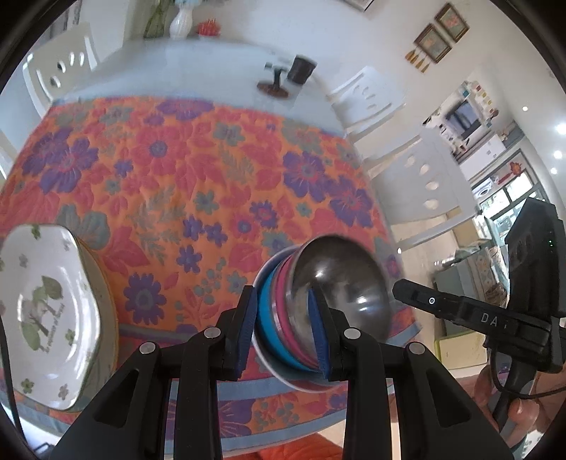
Prompt: Is distance camera to the point at (308, 107) smaller than 80 centimetres?
Response: Yep.

Prompt: Which one is less deep in the scene, the point at (450, 271) or the point at (283, 397)?
Response: The point at (283, 397).

Prompt: I need to know: is the point at (198, 201) nearer the camera than the point at (433, 282) is?
Response: Yep.

Prompt: Depth-wise, which is further back, the point at (302, 396) or the point at (98, 293)?
Response: The point at (302, 396).

Prompt: How far is the point at (450, 271) to the point at (198, 201)?
Response: About 201.0 centimetres.

Prompt: What's the straight distance from the point at (283, 397) over to the point at (433, 282)?
Response: About 208.2 centimetres.

